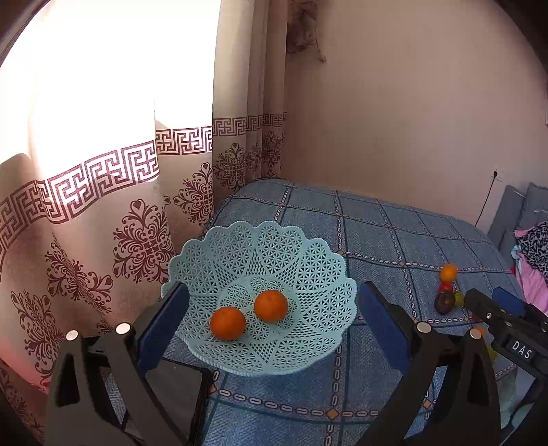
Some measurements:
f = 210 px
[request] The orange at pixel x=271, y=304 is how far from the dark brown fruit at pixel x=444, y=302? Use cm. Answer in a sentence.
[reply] distance from the dark brown fruit at pixel x=444, y=302 to the orange at pixel x=271, y=304 is roughly 27.5 centimetres
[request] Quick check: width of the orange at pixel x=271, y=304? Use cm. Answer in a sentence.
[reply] The orange at pixel x=271, y=304 is roughly 3.7 centimetres across.
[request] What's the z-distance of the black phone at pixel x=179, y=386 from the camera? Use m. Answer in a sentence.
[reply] The black phone at pixel x=179, y=386 has a depth from the camera of 0.148 metres.
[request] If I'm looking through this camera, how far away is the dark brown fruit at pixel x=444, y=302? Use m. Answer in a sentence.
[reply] Relative to the camera, the dark brown fruit at pixel x=444, y=302 sits at a depth of 0.232 metres.
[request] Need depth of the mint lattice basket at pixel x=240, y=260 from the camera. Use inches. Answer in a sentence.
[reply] From where the picture was taken, the mint lattice basket at pixel x=240, y=260 is about 11.7 inches away.
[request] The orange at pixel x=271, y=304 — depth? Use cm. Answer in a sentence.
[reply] The distance between the lens and the orange at pixel x=271, y=304 is 21.8 centimetres.
